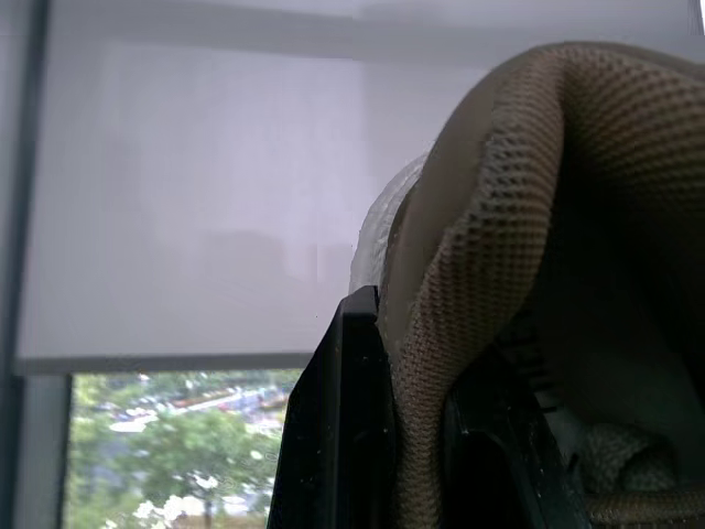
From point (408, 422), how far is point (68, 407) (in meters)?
0.901

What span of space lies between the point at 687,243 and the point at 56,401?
0.927 meters

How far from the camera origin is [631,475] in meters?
0.080

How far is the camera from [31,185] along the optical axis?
2.510 feet

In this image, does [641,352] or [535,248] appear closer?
[535,248]

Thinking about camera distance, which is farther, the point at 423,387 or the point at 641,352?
the point at 641,352

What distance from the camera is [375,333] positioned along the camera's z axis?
7.0 cm

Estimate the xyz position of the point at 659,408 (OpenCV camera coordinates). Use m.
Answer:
(0.064, 0.030, 0.091)

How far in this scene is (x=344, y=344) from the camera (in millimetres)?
67

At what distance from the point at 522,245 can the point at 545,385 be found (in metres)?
0.058

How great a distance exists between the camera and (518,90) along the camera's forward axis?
58 millimetres

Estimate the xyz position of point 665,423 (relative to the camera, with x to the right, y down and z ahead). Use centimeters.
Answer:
(6.4, 3.3, 8.9)

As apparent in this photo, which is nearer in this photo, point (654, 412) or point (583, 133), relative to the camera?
point (583, 133)

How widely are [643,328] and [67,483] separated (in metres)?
0.940

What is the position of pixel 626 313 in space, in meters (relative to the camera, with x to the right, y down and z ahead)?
(0.058, 0.011, 0.093)

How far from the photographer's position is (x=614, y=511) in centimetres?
7.0

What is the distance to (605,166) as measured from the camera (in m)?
0.061

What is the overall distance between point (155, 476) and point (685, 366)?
2.939 feet

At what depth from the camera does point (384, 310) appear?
0.070 metres

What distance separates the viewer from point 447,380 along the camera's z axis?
0.062 m

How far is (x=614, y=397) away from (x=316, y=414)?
0.074 m
